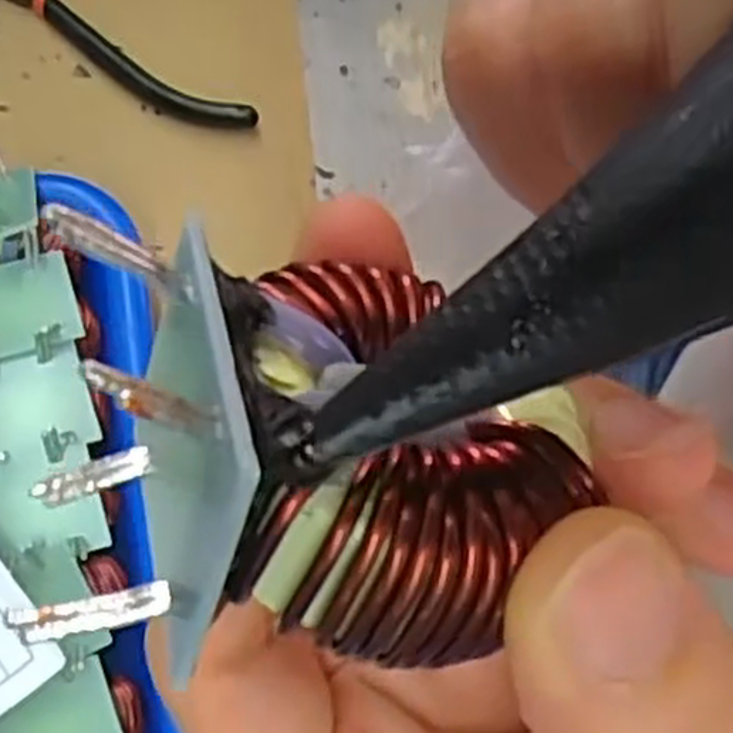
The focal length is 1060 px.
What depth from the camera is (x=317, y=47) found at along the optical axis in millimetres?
370

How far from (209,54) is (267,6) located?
2.9cm

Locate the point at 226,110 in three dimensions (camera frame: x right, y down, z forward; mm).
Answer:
(-47, -84, 348)

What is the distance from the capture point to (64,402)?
282mm

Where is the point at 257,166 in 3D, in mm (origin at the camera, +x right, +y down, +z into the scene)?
(-37, -66, 352)

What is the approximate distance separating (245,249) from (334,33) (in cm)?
8.6

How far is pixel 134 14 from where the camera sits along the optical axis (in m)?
0.357

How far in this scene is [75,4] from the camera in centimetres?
35.8

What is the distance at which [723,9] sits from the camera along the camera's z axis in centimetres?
9.8

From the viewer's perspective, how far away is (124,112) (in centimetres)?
35.5

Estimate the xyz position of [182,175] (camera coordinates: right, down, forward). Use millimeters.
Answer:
(-62, -63, 349)

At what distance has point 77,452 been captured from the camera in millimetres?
277

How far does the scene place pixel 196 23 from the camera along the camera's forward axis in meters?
0.360

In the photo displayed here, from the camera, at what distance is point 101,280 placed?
31.0 centimetres
